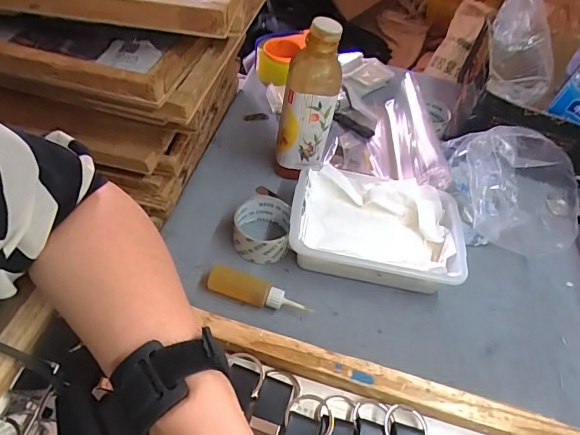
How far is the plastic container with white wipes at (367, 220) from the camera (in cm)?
60.8
